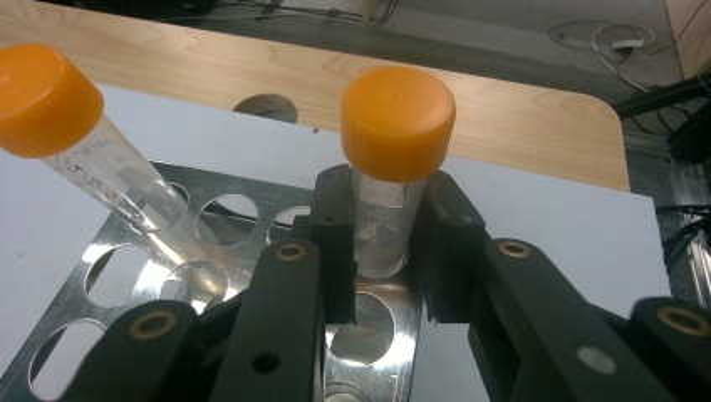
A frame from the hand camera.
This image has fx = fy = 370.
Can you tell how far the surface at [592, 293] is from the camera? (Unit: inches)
Around 7.0 inches.
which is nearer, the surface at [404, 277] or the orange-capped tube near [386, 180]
That's the orange-capped tube near [386, 180].
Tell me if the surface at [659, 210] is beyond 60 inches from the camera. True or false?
False.
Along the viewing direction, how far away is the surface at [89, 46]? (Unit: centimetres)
Maybe 31.1 centimetres.
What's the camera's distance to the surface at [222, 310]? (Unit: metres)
Somewhere near 0.068 metres.
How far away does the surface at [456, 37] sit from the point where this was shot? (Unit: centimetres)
That's 140.5 centimetres.
